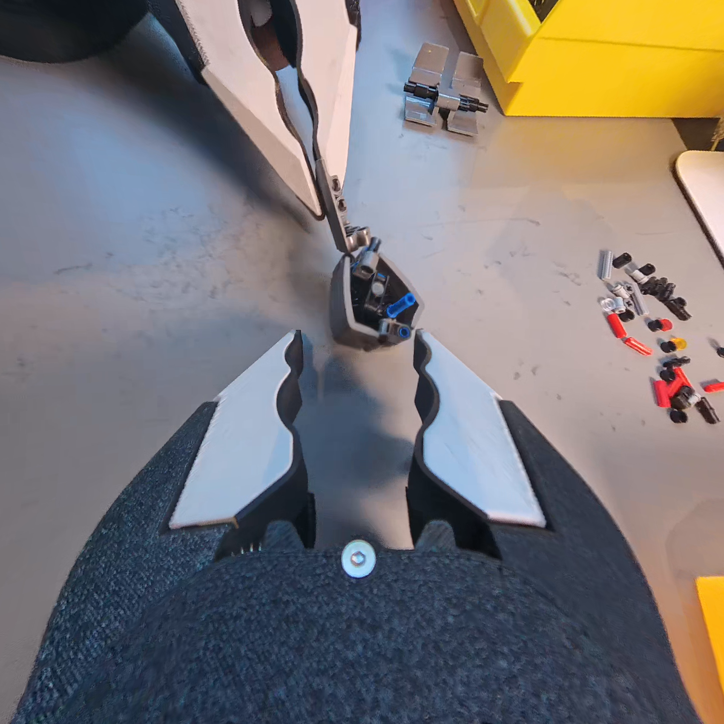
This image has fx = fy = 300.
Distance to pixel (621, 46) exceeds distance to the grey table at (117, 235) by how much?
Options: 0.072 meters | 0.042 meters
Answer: 0.042 meters
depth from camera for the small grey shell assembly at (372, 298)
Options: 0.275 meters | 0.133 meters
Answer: 0.133 meters
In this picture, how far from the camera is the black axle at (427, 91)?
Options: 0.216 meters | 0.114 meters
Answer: 0.216 meters
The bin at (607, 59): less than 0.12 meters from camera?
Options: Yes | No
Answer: No
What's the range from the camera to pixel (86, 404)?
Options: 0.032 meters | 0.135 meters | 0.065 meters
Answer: 0.135 meters
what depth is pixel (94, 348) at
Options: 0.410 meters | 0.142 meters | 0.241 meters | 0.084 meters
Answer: 0.142 meters
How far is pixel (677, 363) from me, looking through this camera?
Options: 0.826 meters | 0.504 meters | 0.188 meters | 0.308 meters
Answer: 0.188 meters
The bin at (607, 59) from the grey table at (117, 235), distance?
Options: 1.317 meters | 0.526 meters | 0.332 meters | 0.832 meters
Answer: 0.332 meters
